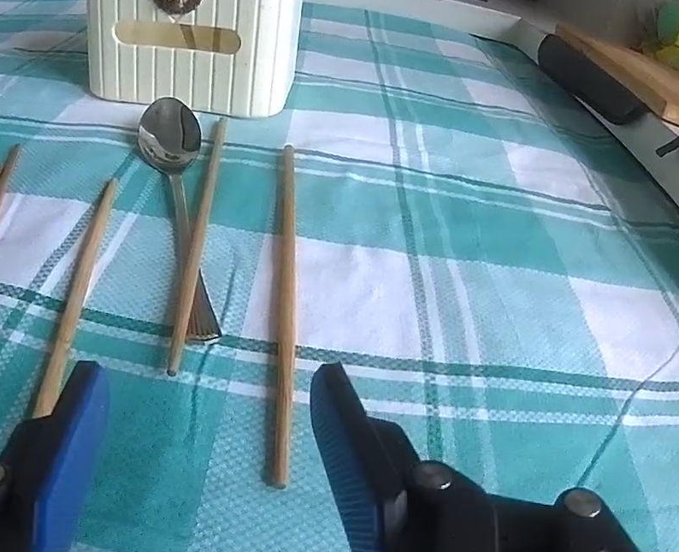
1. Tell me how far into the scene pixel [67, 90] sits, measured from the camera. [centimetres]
Depth: 37.5 centimetres.
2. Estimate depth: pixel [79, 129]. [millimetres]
It's 323 millimetres away.
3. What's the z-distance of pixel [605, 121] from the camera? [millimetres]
Roughly 509 millimetres from the viewpoint.
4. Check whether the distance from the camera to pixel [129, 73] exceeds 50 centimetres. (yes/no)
No
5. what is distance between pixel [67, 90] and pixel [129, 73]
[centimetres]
Around 6.9 centimetres.
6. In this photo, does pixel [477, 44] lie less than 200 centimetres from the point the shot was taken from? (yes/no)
Yes
